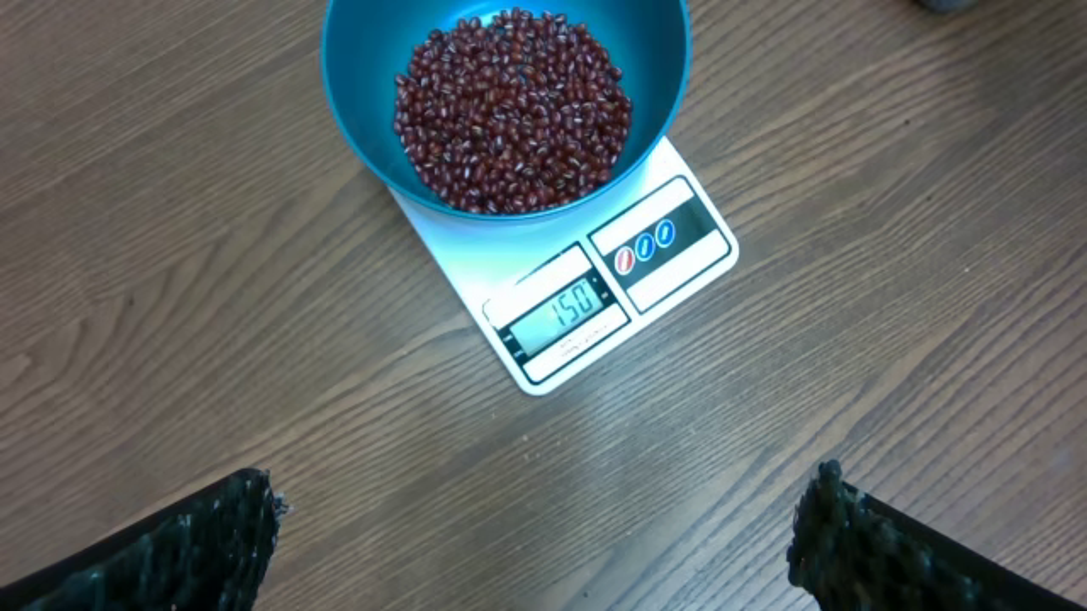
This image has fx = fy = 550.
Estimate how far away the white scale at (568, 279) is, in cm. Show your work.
Physical span ≈ 15.0 cm
Edge pixels: (462, 298), (678, 156)
Span in pixels = √((678 − 462)² + (298 − 156)²) = 258 px
Distance = focal length × physical span / span in pixels = 550 × 15.0 / 258 = 32.0 cm
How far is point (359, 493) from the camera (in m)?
0.319
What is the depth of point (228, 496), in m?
0.083
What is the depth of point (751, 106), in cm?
35.0
